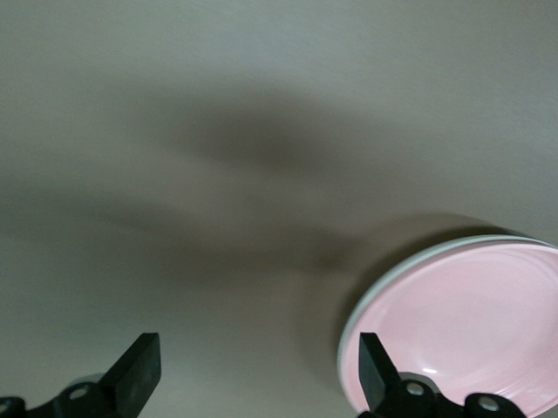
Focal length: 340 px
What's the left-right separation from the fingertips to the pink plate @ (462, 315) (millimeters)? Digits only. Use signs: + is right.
+154
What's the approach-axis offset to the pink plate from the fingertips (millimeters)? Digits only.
100
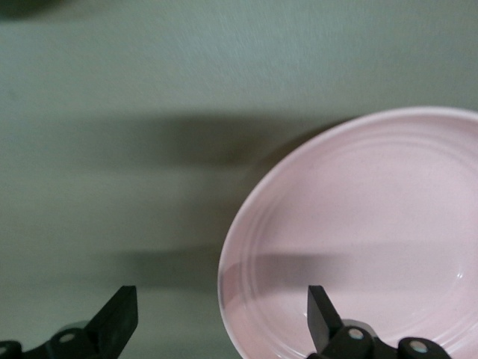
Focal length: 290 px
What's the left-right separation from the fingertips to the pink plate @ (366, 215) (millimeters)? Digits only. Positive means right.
+84
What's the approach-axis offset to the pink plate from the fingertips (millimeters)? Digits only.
10
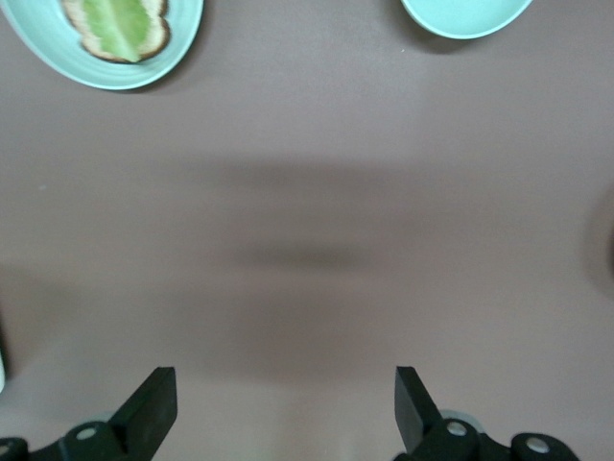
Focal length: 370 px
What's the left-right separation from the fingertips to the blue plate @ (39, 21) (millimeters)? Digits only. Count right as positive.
-264
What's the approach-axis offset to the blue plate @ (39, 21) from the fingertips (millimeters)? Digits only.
234
